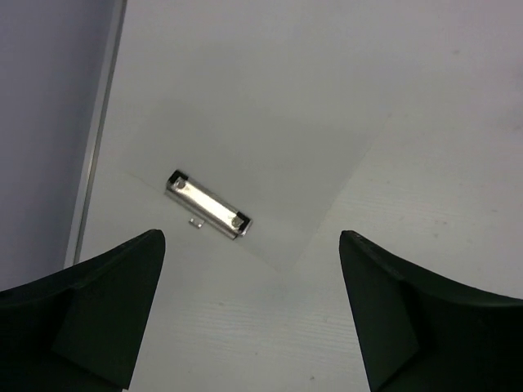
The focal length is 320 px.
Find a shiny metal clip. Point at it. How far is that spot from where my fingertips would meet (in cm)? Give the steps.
Where the fingertips would meet: pixel (251, 235), depth ~ 14.9 cm
Shiny metal clip: pixel (184, 189), depth ~ 34.0 cm
Forward = object depth - fingertip depth = 34.0 - 14.9 = 19.1 cm
Right of the fingertips ~ -7.9 cm
Down from the fingertips ~ -2.7 cm
Straight-line distance = sqrt(forward**2 + right**2 + down**2) = sqrt(19.1**2 + (-7.9)**2 + (-2.7)**2) = 20.8 cm
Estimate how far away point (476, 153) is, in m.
0.32
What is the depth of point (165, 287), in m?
0.34
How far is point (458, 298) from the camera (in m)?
0.07
